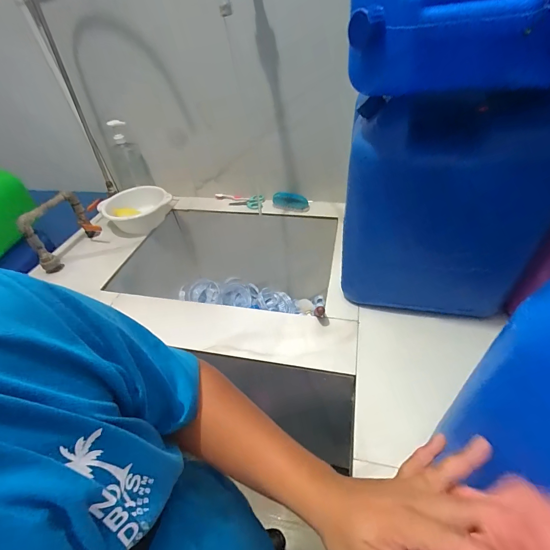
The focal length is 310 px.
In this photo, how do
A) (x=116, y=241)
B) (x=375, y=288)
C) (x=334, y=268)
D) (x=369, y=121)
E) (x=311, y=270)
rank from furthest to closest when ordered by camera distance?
(x=311, y=270)
(x=116, y=241)
(x=334, y=268)
(x=375, y=288)
(x=369, y=121)

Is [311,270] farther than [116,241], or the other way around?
[311,270]

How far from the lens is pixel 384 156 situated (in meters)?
0.48

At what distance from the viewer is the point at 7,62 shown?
0.93 meters

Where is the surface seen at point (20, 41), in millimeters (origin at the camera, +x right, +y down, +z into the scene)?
(-727, -667, 887)

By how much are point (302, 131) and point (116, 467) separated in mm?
851

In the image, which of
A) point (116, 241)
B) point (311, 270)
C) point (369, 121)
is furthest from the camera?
point (311, 270)

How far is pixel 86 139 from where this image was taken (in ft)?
3.31

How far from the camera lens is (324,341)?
641 millimetres

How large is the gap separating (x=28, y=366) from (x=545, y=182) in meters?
0.62

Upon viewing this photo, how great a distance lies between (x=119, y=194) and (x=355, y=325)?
88.3 cm

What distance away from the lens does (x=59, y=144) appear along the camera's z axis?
1034 millimetres

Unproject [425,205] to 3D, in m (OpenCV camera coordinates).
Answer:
(0.249, -0.115, 0.512)

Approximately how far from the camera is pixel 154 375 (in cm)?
29.6

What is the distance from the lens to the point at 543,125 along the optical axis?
15.76 inches

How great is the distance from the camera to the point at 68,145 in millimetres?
1032

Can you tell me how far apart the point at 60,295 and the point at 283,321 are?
1.641 ft

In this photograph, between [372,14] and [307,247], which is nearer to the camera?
[372,14]

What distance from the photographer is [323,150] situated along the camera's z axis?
92.4cm

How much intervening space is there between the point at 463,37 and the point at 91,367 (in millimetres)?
498

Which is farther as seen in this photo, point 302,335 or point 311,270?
point 311,270

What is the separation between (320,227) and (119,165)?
71.6cm

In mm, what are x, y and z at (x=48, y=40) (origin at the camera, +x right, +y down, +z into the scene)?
(-635, -657, 871)
